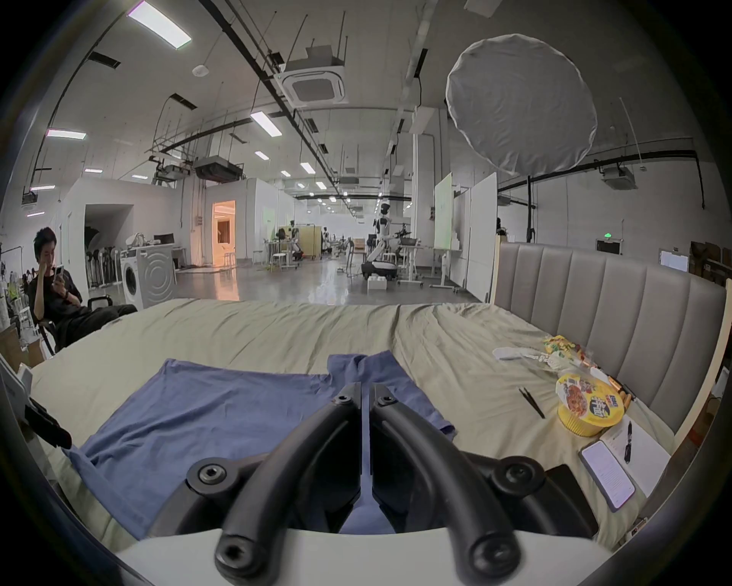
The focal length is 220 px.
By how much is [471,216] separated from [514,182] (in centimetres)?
647.4

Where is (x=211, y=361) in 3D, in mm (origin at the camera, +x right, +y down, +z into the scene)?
(-418, 184, 470)

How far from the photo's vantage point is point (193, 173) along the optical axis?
198.46 inches

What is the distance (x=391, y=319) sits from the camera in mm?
854

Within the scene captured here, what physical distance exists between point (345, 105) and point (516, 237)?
7714mm

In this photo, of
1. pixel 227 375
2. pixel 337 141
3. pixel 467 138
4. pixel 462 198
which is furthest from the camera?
pixel 337 141

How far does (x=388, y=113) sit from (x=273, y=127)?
137.51 inches

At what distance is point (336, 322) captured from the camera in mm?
808

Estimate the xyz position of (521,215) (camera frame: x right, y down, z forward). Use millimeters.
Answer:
(6288, -3147, 6957)

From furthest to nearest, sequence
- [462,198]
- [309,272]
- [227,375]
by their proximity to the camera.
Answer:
[309,272], [462,198], [227,375]

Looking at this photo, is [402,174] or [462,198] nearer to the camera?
[462,198]

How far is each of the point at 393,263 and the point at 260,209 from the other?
5.12 metres

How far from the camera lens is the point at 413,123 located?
3619mm

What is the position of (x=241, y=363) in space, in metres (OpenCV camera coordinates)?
(-0.329, 0.183, 0.491)

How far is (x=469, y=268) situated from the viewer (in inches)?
126.55

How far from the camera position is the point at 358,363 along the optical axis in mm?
500

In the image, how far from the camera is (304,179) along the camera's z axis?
7134 millimetres

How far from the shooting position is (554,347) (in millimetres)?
476

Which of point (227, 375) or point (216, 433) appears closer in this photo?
point (216, 433)

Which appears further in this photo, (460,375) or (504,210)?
(504,210)

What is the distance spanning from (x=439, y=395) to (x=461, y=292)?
135.51 inches

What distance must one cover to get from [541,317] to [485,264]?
2.18 metres

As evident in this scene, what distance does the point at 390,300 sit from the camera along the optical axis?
3.00 m
